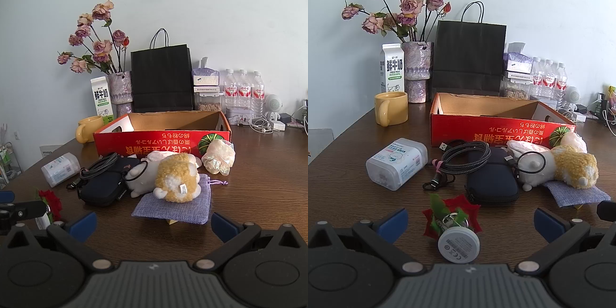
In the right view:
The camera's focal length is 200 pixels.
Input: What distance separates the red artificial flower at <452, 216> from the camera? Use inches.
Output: 7.2 in
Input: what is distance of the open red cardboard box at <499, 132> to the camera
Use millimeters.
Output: 396 mm
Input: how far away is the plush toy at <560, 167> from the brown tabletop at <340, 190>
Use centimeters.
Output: 34.4 cm
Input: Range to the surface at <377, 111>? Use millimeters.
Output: 483 mm
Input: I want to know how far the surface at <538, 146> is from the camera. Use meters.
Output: 0.399 m
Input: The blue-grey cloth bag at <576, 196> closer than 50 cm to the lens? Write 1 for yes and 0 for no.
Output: 1
